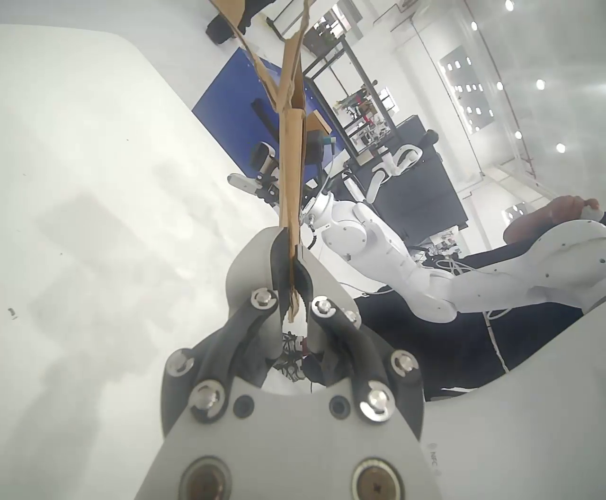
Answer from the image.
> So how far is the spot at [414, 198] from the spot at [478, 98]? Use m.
4.068 meters
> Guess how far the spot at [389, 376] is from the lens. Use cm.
7.0 centimeters
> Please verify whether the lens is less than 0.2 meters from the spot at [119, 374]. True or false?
false
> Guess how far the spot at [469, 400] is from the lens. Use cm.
31.0 centimeters
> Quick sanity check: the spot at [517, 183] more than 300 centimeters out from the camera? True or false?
true
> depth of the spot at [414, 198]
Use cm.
400.6 centimeters
